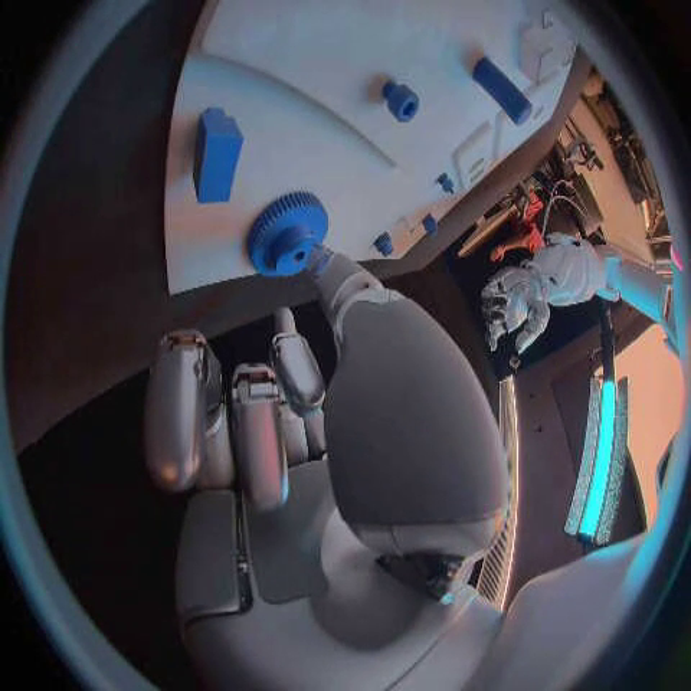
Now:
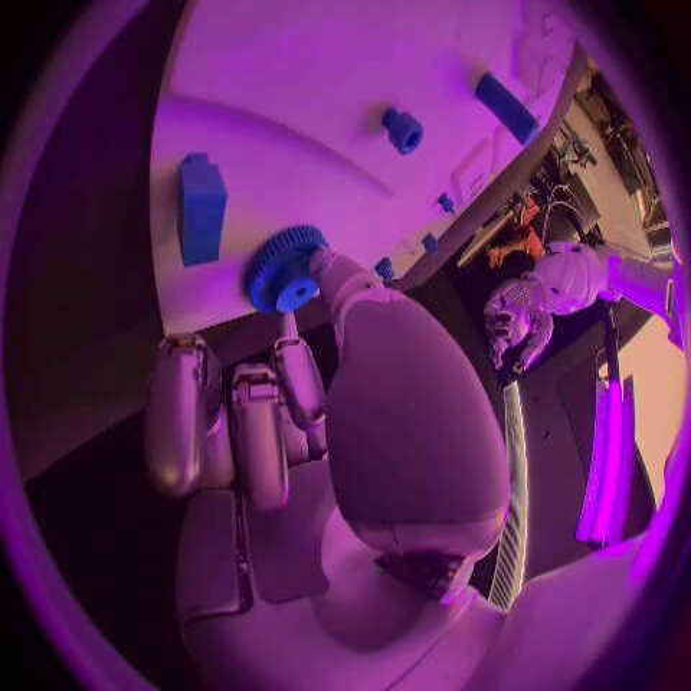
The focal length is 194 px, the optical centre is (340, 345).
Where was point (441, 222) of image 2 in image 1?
[441, 203]
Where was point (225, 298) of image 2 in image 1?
[228, 257]
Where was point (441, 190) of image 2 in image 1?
[441, 170]
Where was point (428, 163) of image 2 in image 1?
[428, 139]
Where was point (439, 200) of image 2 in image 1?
[439, 180]
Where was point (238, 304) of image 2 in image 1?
[240, 264]
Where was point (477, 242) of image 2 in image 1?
[478, 233]
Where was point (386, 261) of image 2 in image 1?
[386, 236]
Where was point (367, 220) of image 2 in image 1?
[368, 191]
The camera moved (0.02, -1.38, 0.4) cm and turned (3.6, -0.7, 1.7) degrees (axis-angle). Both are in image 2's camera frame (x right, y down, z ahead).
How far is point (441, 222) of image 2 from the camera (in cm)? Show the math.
Same point in image 1: (441, 203)
Lens distortion: too large to triangulate
Estimated depth ≈ 25.4 cm
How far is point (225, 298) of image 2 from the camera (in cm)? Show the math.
Same point in image 1: (228, 257)
Lens distortion: too large to triangulate
Estimated depth ≈ 11.2 cm
